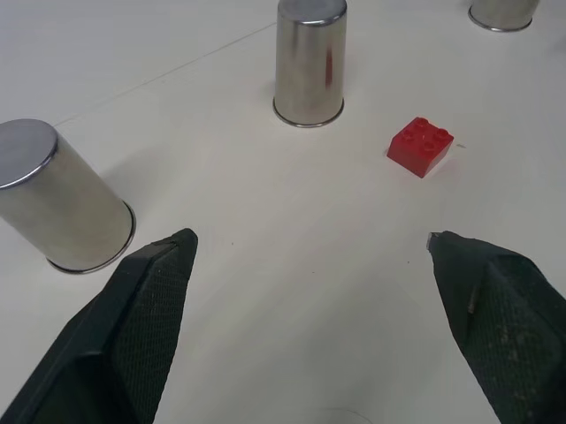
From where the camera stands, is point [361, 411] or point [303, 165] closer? In the comparison between point [361, 411] and point [303, 165], the closer to the camera is point [361, 411].
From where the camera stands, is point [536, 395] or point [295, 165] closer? In the comparison between point [536, 395] and point [295, 165], the closer to the camera is point [536, 395].
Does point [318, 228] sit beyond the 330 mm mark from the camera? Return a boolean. False
